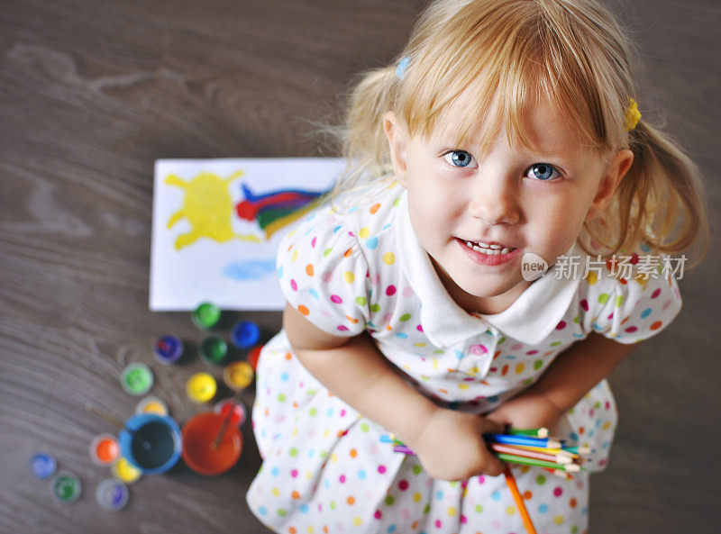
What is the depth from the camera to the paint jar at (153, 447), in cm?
101.6
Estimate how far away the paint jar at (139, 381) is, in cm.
107.3
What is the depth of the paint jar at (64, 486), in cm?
103.0
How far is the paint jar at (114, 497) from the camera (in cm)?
102.1
